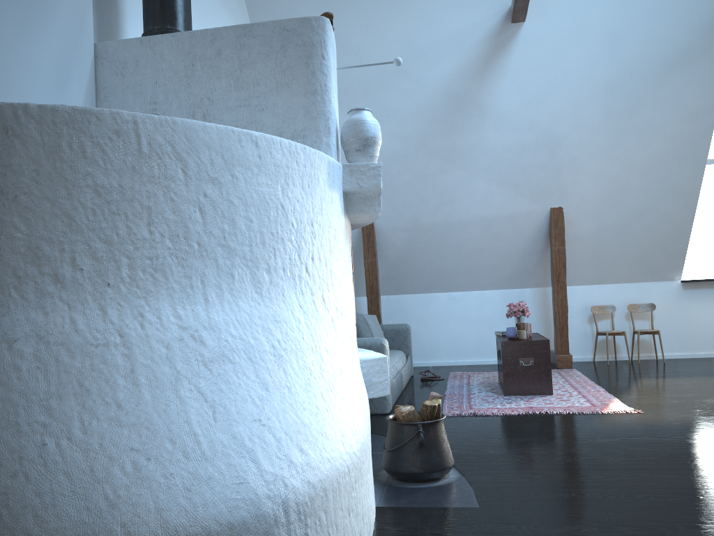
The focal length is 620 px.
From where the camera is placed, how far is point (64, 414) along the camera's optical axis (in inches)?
65.7

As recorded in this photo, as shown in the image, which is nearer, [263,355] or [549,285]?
[263,355]

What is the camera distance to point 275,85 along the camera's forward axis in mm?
2948

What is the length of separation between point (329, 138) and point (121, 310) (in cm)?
141

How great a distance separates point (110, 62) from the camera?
3094 millimetres

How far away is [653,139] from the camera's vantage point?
21.4 feet

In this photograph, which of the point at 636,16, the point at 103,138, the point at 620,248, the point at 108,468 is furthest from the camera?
the point at 620,248

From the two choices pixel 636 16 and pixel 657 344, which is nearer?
pixel 636 16

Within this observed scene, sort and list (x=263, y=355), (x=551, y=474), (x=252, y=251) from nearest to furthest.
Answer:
(x=263, y=355) → (x=252, y=251) → (x=551, y=474)

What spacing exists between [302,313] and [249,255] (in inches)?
12.6

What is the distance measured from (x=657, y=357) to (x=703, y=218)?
17.2 m

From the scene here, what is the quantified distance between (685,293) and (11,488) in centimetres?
779

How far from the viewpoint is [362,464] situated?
234 centimetres

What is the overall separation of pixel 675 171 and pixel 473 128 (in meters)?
2.26

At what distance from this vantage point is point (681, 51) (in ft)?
19.5

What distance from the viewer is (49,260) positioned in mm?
1832

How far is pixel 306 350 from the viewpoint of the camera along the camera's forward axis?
226cm

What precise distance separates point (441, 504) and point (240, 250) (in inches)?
60.7

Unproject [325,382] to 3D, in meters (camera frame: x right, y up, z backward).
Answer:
(-0.11, -0.42, -2.28)

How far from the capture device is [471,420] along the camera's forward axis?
4598mm

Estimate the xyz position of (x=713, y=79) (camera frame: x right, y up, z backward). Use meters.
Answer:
(3.50, 1.84, -6.07)

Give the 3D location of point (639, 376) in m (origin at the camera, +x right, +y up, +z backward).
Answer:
(2.88, -1.10, -6.30)

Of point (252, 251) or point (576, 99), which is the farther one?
point (576, 99)
